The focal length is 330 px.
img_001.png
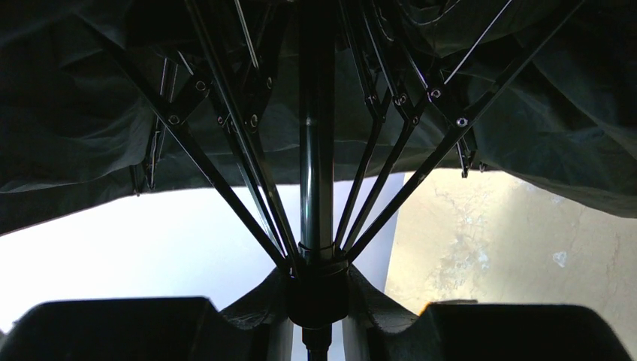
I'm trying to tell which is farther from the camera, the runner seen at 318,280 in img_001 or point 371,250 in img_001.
Point 371,250 in img_001.
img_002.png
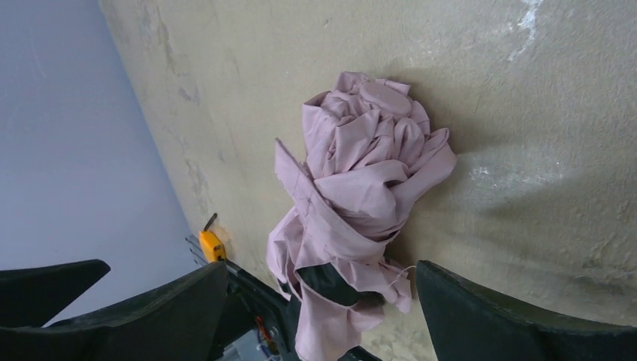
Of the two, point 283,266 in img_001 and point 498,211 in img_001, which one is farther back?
Point 498,211 in img_001.
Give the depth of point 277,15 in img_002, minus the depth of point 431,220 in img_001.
-15.0 inches.
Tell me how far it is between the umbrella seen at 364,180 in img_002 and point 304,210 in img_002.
Approximately 1.7 inches.
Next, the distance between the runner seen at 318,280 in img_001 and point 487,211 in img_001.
Approximately 17.0 inches.
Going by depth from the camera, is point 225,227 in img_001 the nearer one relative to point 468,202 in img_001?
No.
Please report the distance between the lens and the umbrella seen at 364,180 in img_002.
Approximately 4.9 inches.
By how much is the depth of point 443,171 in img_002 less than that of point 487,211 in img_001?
13.6 inches.
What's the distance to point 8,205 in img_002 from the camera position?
Approximately 21.2 inches.
